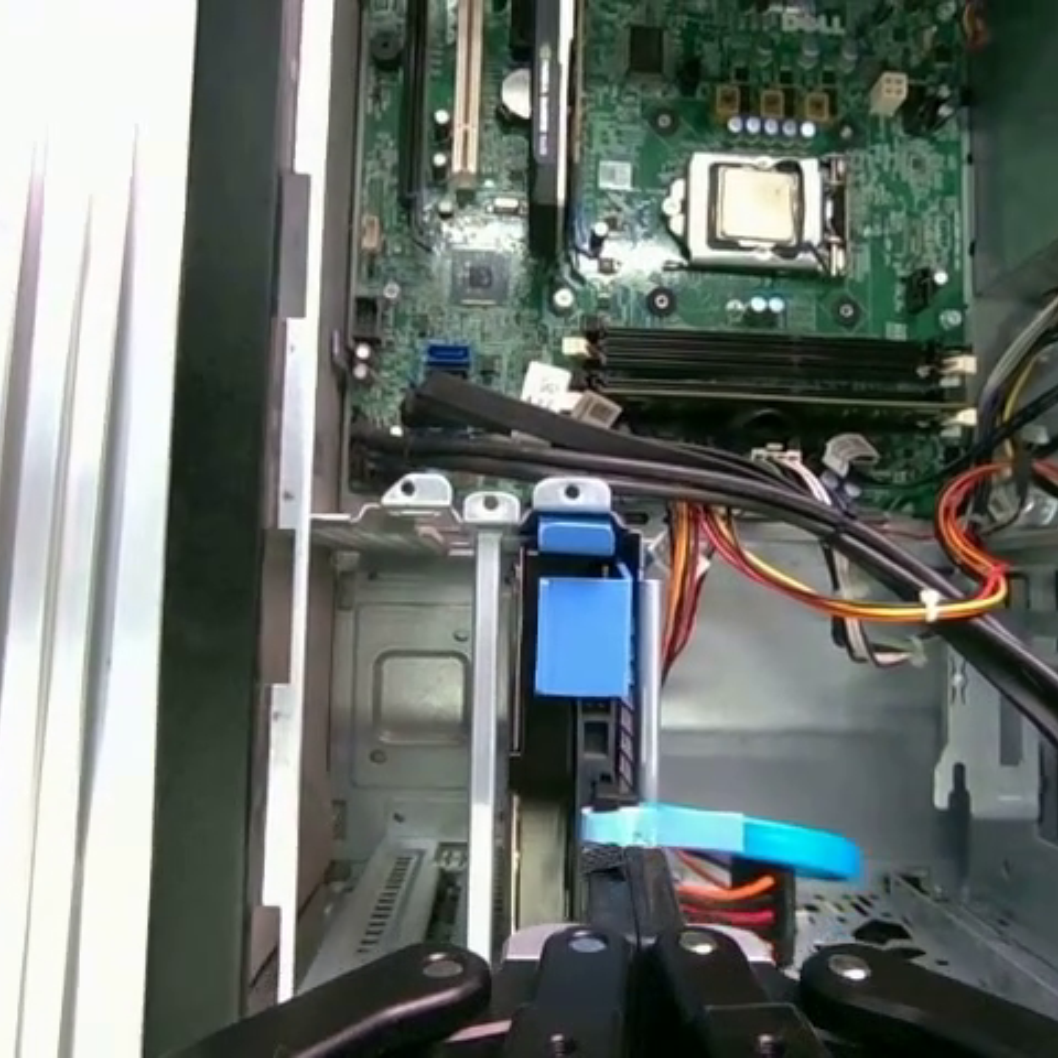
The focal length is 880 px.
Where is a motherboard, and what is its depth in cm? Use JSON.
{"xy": [673, 219], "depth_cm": 34.5}
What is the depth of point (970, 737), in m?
0.297
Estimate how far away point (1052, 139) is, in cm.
31.2
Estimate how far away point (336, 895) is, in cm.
29.0
